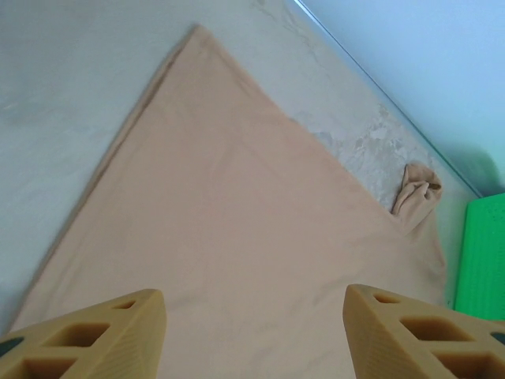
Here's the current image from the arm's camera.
tool tip to the tan cloth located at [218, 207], distance please
I need it in cm.
The tan cloth is located 18.4 cm from the end effector's fingertips.
